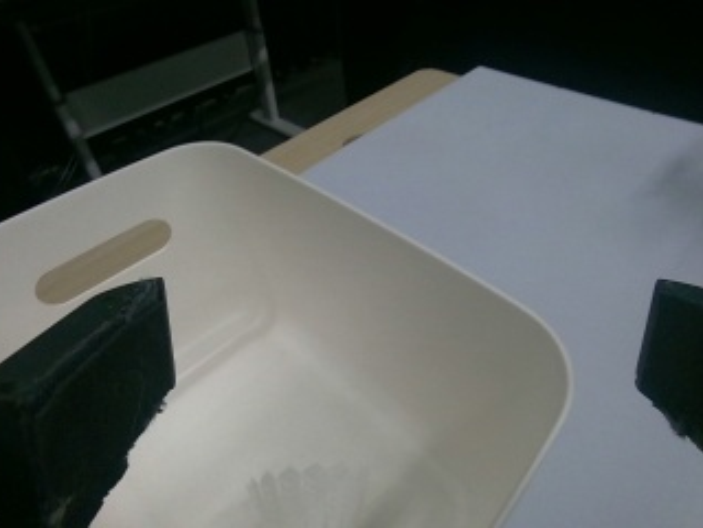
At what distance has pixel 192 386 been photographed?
339 millimetres

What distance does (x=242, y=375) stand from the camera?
0.343 meters

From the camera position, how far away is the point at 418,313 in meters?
0.237

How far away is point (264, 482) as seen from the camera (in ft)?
0.948

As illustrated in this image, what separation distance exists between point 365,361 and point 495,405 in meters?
0.106

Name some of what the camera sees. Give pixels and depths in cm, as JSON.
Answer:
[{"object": "bin", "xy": [359, 320], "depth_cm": 28.8}]

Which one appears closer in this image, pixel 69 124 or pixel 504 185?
pixel 504 185

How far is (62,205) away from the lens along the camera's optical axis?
26.2 centimetres

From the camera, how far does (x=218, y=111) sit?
2232 millimetres

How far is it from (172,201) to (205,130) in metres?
1.946

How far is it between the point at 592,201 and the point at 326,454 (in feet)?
1.181

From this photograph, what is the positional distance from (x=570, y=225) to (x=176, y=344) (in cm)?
36.3

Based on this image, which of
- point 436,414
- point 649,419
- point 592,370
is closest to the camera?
point 436,414

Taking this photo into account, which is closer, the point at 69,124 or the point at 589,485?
the point at 589,485

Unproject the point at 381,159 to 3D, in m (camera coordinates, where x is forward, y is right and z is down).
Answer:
(0.561, 0.035, -0.123)

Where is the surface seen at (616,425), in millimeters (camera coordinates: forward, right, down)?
(301, 171, 104)

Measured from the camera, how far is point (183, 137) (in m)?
2.078

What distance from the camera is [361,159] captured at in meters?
0.564
